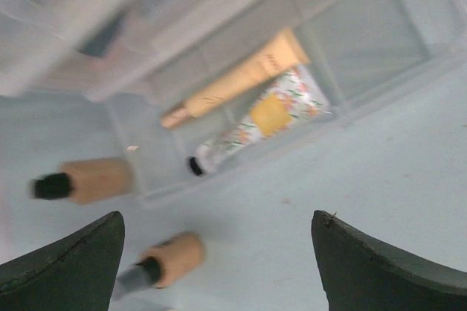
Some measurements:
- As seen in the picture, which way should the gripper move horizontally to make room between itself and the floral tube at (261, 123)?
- left
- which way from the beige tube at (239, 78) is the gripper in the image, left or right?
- left
